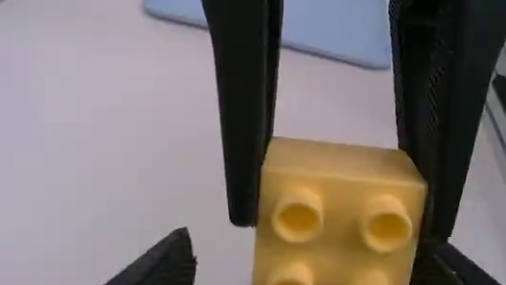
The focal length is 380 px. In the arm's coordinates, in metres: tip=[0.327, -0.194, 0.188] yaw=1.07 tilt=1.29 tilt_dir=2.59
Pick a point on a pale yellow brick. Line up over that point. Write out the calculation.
Pale yellow brick: at (340, 251)
Going straight down, the gripper lands at: (300, 246)
Error right in the image ≈ 0.004 m
Error up in the image ≈ -0.012 m
Image right, in the arm's axes = (cos(yaw), sin(yaw)) = (cos(1.07), sin(1.07)) = (0.480, 0.877)
Image up, in the arm's axes = (-sin(yaw), cos(yaw)) = (-0.877, 0.480)
Move = error right · image right + error up · image up = 0.004 · (0.480, 0.877) + (-0.012) · (-0.877, 0.480) = (0.012, -0.002) m
Target = tip + move = (0.327, -0.194) + (0.012, -0.002) = (0.339, -0.196) m
Distance to move = √(0.012² + (-0.002)²) = 0.012 m
Lined up to begin with (within 0.02 m)? 0.012 < 0.02, so yes
